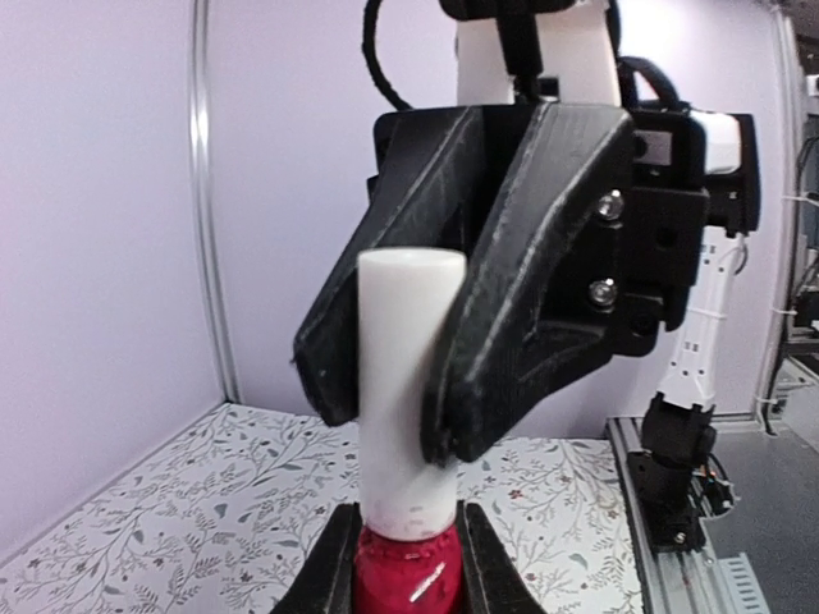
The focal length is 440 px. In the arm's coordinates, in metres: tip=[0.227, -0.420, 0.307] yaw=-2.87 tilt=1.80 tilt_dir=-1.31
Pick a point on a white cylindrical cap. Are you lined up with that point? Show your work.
White cylindrical cap: pixel (407, 284)
Going straight down, the gripper lands at: (406, 522)
Error right in the image ≈ 0.002 m
Error up in the image ≈ -0.025 m, ignoring height (the point only appears above the landing spot because of the viewpoint)
Image right, in the arm's axes = (cos(yaw), sin(yaw)) = (cos(-2.87), sin(-2.87)) = (-0.963, -0.268)
Image up, in the arm's axes = (-sin(yaw), cos(yaw)) = (0.268, -0.963)
Move = error right * image right + error up * image up = 0.002 * (-0.963, -0.268) + (-0.025) * (0.268, -0.963) = (-0.009, 0.024) m
Goal = tip + move = (0.227, -0.420) + (-0.009, 0.024) = (0.218, -0.396) m
Length of the move = sqrt((-0.009)^2 + 0.024^2) = 0.026 m
Lined up (within 0.02 m)? 0.026 >= 0.02, so no
